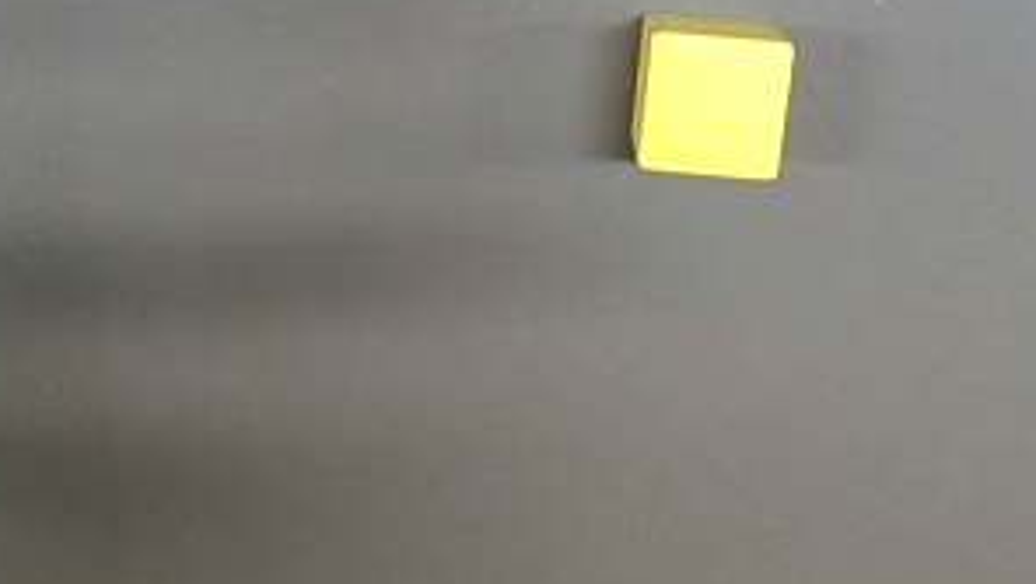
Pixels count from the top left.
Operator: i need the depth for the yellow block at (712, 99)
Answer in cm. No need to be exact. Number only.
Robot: 48
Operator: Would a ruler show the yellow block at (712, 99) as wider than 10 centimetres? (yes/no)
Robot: no
